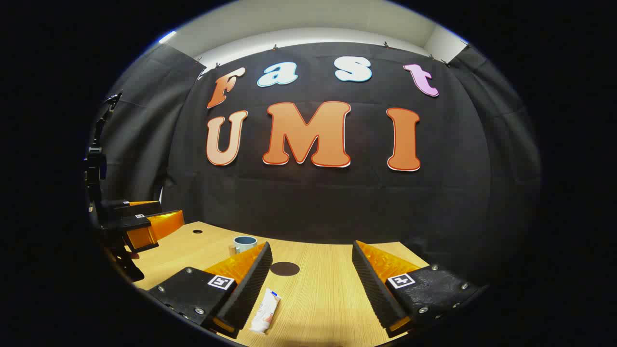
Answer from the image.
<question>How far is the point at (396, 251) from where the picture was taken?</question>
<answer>Estimated at 46.9 centimetres.</answer>
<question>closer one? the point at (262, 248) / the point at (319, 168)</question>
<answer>Looks like the point at (262, 248).</answer>
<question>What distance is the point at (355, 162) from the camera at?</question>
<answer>55.0 centimetres.</answer>
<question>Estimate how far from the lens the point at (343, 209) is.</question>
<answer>Close to 57.6 centimetres.</answer>
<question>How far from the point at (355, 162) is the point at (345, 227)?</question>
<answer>About 29.4 centimetres.</answer>
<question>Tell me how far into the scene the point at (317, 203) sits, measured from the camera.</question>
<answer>Approximately 59.5 centimetres.</answer>
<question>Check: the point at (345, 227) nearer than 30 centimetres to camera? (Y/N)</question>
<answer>N.</answer>
